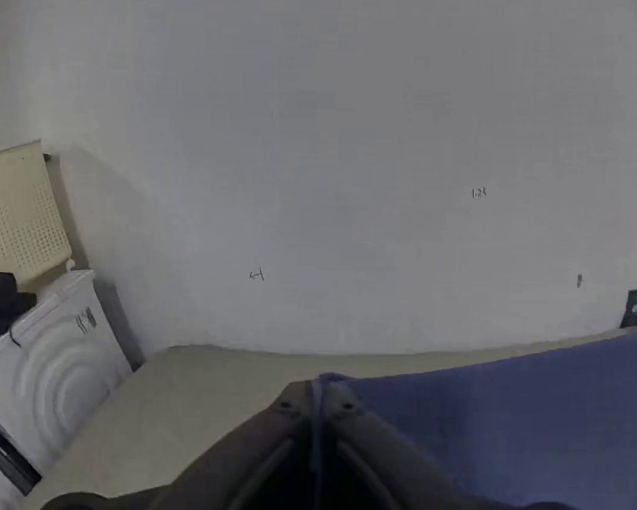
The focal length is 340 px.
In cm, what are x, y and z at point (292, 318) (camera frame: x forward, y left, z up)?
(103.3, 7.9, -19.7)

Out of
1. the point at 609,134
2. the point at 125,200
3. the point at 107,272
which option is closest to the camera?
the point at 609,134

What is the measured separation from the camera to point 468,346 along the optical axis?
3.127 ft

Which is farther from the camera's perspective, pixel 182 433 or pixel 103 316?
pixel 103 316

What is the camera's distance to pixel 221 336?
44.36 inches

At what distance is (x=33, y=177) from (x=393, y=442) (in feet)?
4.28

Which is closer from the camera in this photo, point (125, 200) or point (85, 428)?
point (85, 428)

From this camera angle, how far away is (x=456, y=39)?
0.65 meters

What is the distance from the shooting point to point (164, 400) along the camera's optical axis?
2.847 feet

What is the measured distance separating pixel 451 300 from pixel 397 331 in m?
0.19

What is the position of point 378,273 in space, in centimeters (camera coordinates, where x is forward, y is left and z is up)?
(92.1, -16.6, -5.0)

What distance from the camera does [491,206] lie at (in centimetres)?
79.2

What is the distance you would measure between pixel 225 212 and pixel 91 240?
24.41 inches

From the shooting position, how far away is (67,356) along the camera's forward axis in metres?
0.86

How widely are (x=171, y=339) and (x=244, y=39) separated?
3.435 ft

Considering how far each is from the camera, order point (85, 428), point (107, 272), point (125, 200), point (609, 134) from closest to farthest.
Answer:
1. point (609, 134)
2. point (85, 428)
3. point (125, 200)
4. point (107, 272)

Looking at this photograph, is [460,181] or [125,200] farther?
[125,200]

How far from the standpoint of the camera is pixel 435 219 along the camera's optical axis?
834 mm

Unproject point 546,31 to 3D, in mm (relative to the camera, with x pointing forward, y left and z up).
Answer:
(585, -562, 543)

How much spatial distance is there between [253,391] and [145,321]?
583mm

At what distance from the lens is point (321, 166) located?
837 mm

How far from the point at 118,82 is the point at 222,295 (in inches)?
29.86

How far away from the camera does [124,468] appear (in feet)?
2.09
